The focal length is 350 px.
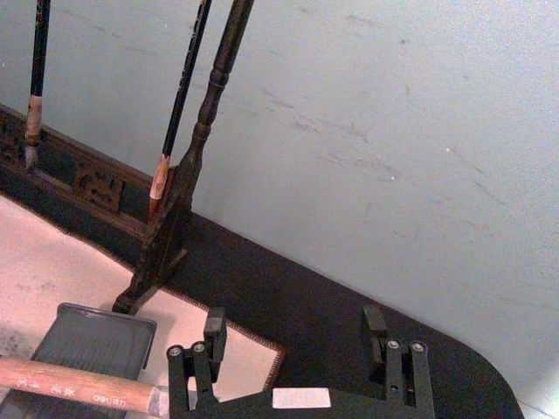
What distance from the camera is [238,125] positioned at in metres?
0.422

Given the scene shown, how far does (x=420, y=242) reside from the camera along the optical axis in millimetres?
410

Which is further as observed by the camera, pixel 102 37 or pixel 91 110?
pixel 91 110

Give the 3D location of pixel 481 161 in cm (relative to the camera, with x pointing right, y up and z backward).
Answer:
(21.7, 5.1, -36.3)

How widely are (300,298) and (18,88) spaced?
494 millimetres

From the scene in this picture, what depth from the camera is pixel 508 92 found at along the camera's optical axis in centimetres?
33.5

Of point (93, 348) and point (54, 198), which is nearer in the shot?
point (93, 348)

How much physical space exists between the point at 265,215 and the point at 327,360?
0.198m

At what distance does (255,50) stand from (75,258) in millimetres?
287

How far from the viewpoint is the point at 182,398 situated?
0.392ft

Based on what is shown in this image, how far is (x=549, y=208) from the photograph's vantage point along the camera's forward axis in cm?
36.0

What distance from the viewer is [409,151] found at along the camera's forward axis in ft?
1.245

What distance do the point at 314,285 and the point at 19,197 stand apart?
34.5 cm

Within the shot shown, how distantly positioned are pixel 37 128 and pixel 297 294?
30.1cm

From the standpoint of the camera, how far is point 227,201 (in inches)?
18.21

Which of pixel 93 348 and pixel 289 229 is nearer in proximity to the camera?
pixel 93 348

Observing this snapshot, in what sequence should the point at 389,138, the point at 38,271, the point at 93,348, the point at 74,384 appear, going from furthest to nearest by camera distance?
the point at 389,138, the point at 38,271, the point at 93,348, the point at 74,384

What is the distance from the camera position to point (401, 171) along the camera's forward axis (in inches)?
15.32

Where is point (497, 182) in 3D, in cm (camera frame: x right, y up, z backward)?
(23.6, 2.9, -36.6)

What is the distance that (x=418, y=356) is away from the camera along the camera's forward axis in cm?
13.3

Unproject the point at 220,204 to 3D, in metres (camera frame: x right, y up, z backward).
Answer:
(-0.077, 0.007, -0.468)

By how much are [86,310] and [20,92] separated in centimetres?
43.6

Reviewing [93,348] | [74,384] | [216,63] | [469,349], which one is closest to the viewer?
[74,384]
